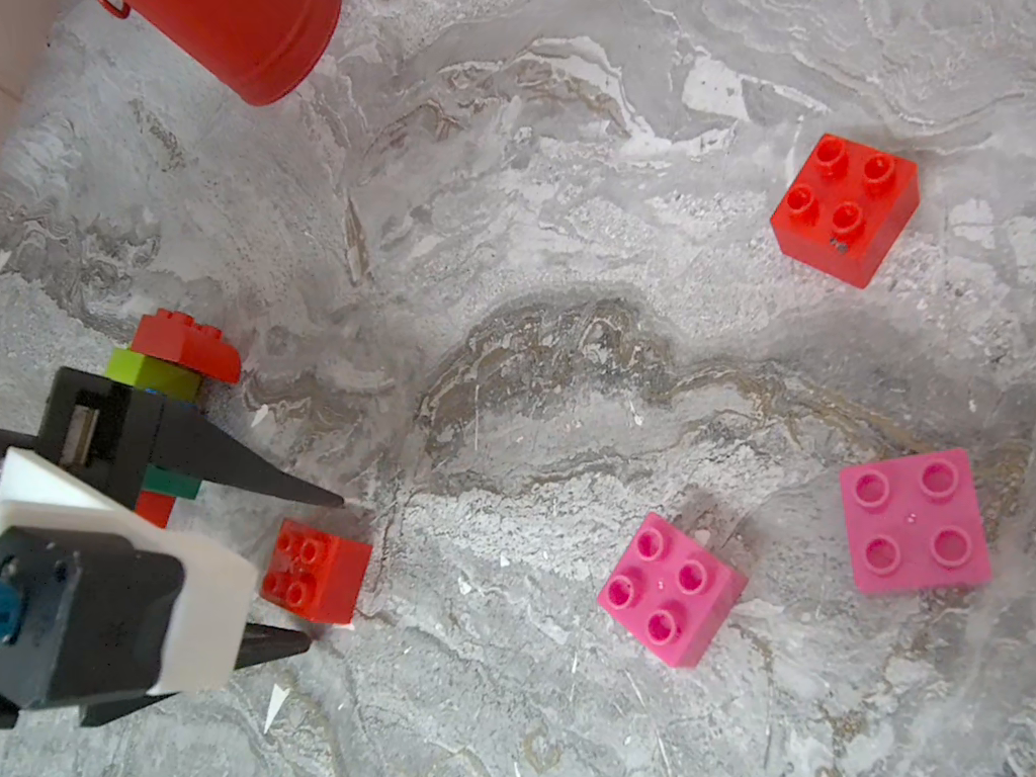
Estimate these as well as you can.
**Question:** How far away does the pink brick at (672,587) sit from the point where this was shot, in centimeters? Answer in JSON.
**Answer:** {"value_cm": 20.4}

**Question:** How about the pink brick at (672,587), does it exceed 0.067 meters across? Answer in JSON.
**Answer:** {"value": false}

